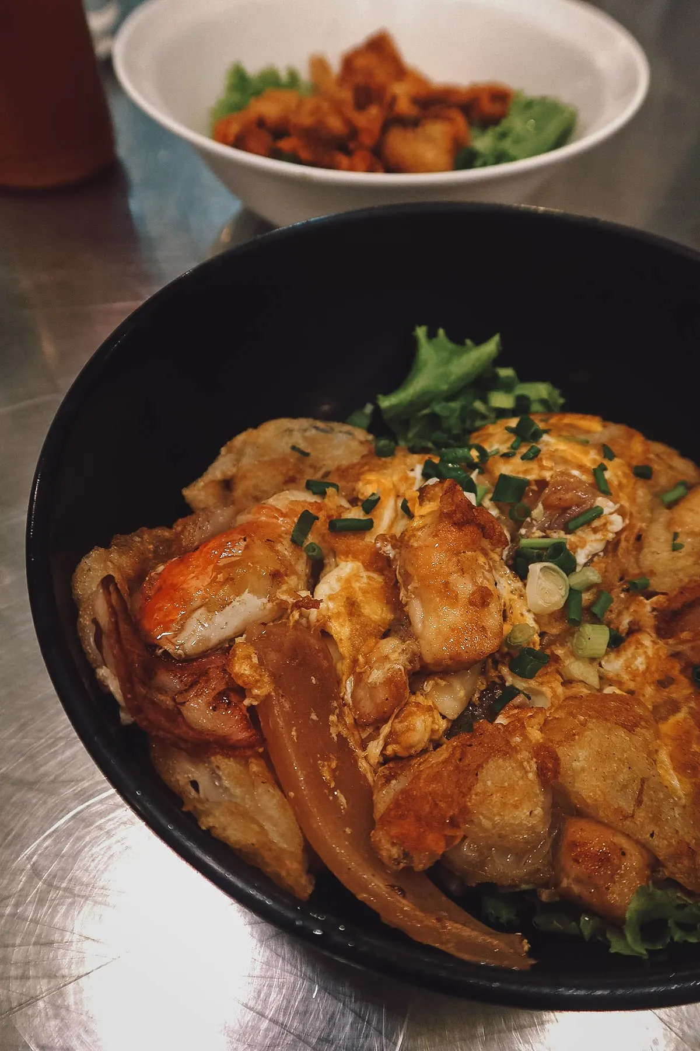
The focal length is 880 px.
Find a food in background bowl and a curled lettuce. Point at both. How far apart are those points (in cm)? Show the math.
Food in background bowl: at (382, 117), depth ~ 29.5 cm
Curled lettuce: at (458, 391), depth ~ 23.8 cm
Gap in the image plane ~ 10.2 cm
Depth gap = 29.5 - 23.8 = 5.7 cm
Straight-line distance = sqrt(gap in the image plane**2 + depth gap**2) = sqrt(10.2**2 + 5.7**2) = 11.7 cm
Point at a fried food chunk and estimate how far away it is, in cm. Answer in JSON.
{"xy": [451, 580], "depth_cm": 17.8}
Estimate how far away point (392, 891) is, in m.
0.157
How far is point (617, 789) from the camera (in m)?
0.168
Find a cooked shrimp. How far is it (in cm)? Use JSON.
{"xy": [231, 579], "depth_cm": 18.0}
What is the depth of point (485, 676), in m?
0.185
